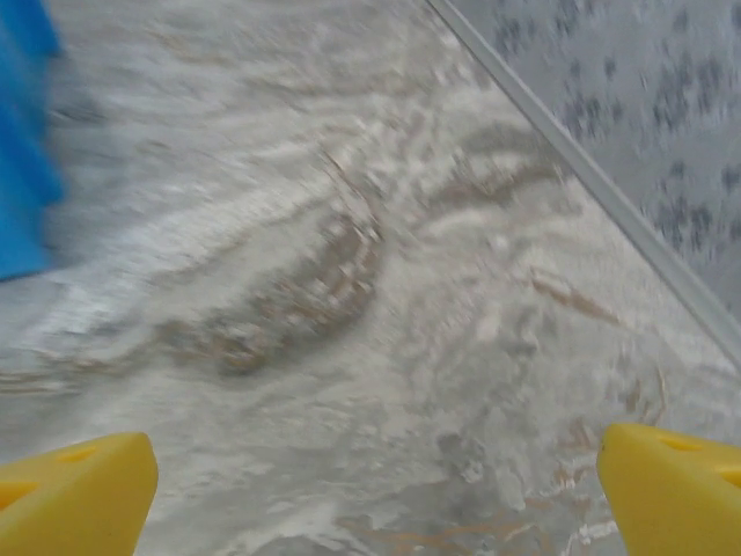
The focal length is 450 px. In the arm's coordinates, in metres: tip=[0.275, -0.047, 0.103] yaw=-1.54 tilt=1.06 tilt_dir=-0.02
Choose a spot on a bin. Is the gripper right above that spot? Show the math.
Bin: at (23, 139)
Where the gripper would land: (360, 514)
Gap right in the picture ≈ -0.153 m
Gap up in the picture ≈ 0.144 m
Picture right, in the arm's axes = (cos(yaw), sin(yaw)) = (cos(-1.54), sin(-1.54)) = (0.031, -1.000)
Picture up, in the arm's axes = (-sin(yaw), cos(yaw)) = (1.000, 0.031)
Move = gap right · picture right + gap up · picture up = -0.153 · (0.031, -1.000) + 0.144 · (1.000, 0.031) = (0.139, 0.157) m
Target = tip + move = (0.275, -0.047) + (0.139, 0.157) = (0.414, 0.110) m
Length of the move = √(0.139² + 0.157²) = 0.210 m
Lined up (within 0.02 m)? 0.210 ≥ 0.02, so no
